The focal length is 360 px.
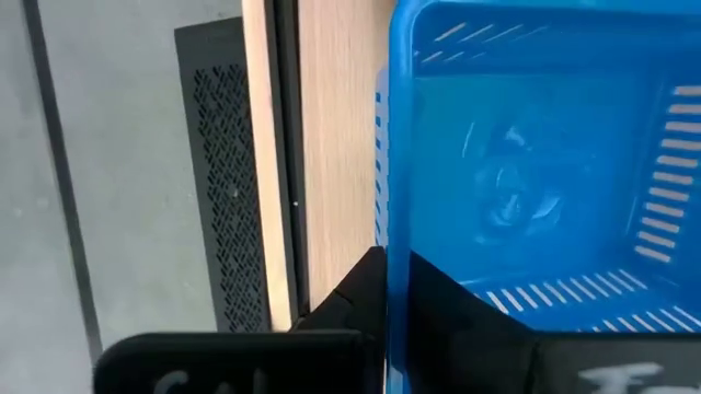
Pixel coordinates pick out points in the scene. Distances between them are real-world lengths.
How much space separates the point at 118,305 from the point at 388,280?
67.40 inches

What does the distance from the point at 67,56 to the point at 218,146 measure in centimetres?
118.8

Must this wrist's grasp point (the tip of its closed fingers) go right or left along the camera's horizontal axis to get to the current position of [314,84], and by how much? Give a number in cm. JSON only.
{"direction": "left", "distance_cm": 3.2}

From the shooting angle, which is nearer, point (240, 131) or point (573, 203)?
point (573, 203)

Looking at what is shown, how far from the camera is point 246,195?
572mm

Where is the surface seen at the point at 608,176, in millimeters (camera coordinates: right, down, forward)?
(138, -13, 191)

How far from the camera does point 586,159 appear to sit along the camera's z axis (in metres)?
0.187

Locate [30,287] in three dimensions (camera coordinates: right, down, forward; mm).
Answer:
(-1423, 382, 1544)

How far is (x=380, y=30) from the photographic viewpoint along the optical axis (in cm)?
18.5

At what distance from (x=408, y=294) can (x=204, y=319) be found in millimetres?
1442

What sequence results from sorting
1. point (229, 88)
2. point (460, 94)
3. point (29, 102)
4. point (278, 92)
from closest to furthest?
1. point (460, 94)
2. point (278, 92)
3. point (229, 88)
4. point (29, 102)

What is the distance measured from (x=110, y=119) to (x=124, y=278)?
61.8 cm

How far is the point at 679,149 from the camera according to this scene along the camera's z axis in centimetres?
17.9

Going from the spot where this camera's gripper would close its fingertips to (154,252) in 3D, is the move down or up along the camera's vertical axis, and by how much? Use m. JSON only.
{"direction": "down", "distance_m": 0.178}

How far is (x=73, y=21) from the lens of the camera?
125.8cm

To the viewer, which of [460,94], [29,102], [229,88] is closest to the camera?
[460,94]

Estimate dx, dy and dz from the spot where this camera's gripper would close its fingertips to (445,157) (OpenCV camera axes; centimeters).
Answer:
(3.5, -4.1, 6.6)

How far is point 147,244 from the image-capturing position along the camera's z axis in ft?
4.401

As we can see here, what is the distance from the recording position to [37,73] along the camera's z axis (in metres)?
1.339

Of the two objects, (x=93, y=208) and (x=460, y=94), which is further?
(x=93, y=208)

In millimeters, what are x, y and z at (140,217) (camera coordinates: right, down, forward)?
(-803, 63, 1328)

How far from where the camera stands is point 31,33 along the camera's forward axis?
131.5cm

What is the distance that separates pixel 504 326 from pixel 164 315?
1585 mm

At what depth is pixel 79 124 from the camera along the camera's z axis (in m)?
1.328

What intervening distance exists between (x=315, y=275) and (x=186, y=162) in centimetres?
117.3

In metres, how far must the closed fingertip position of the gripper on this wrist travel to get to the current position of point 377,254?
0.013

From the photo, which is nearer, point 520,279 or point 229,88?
point 520,279
